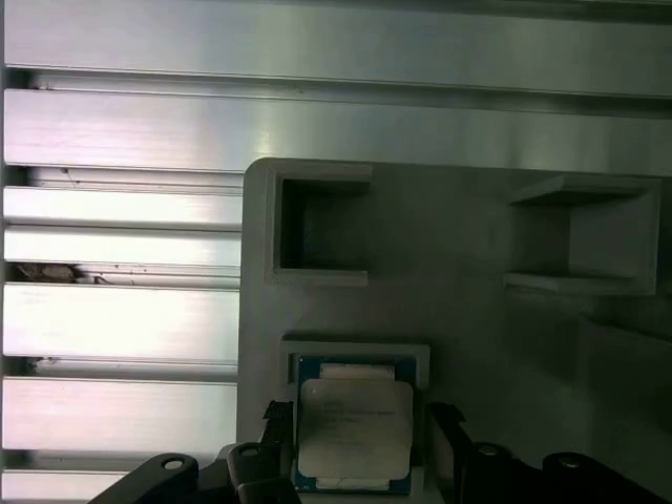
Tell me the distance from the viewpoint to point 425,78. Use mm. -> 173
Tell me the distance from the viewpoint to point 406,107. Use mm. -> 173
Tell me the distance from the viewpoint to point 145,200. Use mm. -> 172
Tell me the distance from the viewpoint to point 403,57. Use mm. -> 172
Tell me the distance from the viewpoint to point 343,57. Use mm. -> 171
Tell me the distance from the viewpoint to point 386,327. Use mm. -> 169
